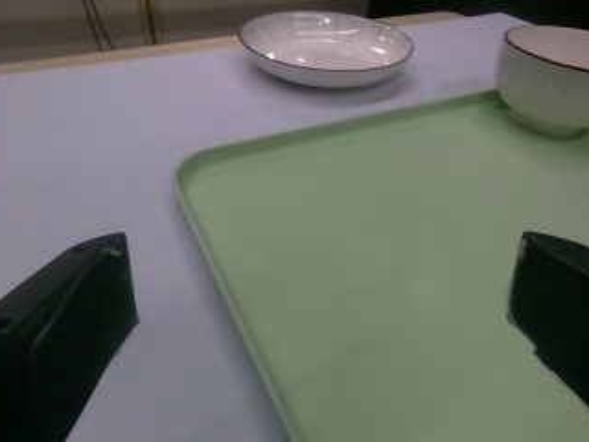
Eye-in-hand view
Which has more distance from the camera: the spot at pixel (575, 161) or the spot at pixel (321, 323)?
Farther: the spot at pixel (575, 161)
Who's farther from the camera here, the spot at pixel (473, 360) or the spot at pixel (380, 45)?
The spot at pixel (380, 45) is the more distant one.
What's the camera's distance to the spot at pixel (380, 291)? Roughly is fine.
It's roughly 211 mm from the lens.
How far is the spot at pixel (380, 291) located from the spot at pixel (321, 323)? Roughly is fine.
Approximately 38 mm.
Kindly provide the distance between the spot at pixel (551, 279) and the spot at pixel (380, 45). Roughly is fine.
I'd say 430 mm.
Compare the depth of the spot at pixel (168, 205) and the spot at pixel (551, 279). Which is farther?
The spot at pixel (168, 205), I'd say.
